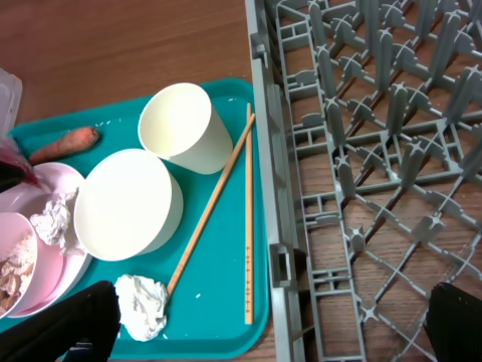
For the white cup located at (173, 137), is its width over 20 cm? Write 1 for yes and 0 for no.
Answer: 0
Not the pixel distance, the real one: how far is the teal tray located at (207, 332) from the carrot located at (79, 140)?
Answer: 28.9 cm.
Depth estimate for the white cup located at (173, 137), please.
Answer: 34.5 cm.
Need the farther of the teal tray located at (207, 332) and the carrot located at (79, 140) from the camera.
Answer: The carrot.
